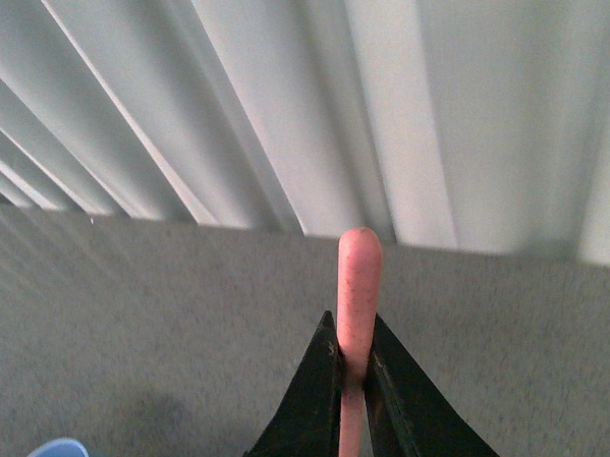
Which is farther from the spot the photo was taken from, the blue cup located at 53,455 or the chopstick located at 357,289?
The blue cup.

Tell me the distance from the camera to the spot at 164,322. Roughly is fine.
607 mm.

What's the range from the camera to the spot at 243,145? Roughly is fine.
518 mm.

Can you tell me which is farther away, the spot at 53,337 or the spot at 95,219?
The spot at 95,219.

